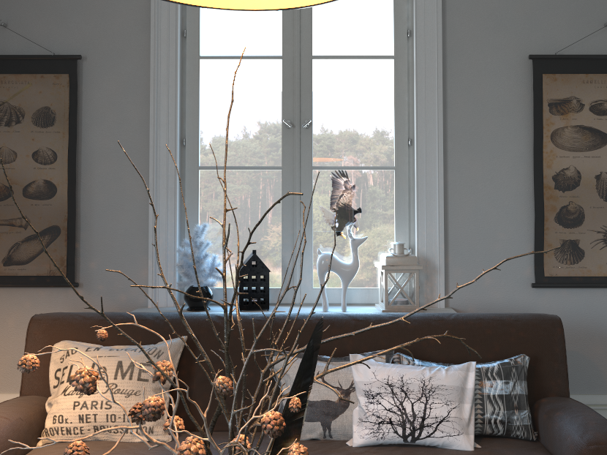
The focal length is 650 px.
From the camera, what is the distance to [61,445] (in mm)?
2323

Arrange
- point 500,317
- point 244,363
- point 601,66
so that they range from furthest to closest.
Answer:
point 601,66 > point 500,317 > point 244,363

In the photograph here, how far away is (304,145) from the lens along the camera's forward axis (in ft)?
10.5

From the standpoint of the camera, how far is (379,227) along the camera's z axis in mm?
3212

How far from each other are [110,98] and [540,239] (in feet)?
7.26

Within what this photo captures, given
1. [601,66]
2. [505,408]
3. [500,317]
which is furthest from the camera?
[601,66]

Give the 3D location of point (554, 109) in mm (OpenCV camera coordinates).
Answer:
(1200, -564, 3074)

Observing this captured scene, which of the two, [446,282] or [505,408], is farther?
[446,282]

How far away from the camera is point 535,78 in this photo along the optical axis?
307 centimetres

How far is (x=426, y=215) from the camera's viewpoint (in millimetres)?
3138

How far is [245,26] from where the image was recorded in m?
3.22

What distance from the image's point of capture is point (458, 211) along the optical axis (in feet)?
10.3

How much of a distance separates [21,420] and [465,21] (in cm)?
258

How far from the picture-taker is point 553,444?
87.7 inches

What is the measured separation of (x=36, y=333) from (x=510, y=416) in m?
1.87

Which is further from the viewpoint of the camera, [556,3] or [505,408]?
[556,3]

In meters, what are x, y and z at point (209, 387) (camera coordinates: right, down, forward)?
(-0.37, 0.63, 2.56)

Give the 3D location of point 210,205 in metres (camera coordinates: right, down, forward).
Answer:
(-0.46, -0.11, 3.25)

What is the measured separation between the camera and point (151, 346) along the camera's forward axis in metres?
2.51

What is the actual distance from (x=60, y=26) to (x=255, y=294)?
64.4 inches

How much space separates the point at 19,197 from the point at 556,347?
8.38 ft

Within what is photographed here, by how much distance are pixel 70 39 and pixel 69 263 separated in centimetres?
110
